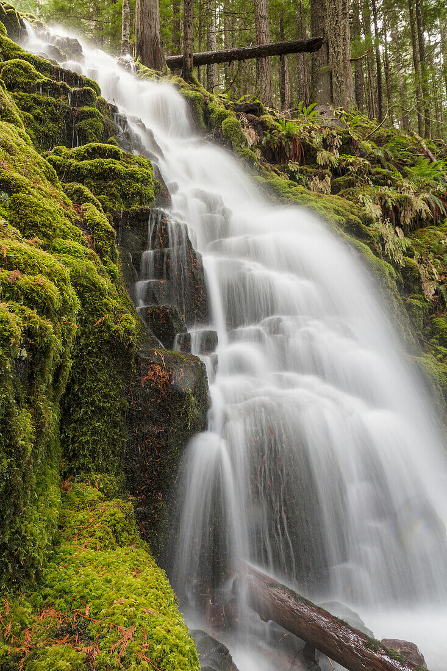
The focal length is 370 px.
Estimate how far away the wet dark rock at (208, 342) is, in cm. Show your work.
Edge pixels: (207, 330), (207, 354)
Actual span ≈ 29.7 cm
Span in pixels = 354 − 330 = 24 px
Depth = focal length × actual span / span in pixels = 370 × 29.7 / 24 = 457.9 cm
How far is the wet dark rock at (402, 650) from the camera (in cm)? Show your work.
Edge pixels: (381, 639), (427, 667)
Actual span ≈ 38.6 cm
Span in pixels = √((427 − 381)² + (667 − 639)²) = 54 px
Depth = focal length × actual span / span in pixels = 370 × 38.6 / 54 = 264.5 cm
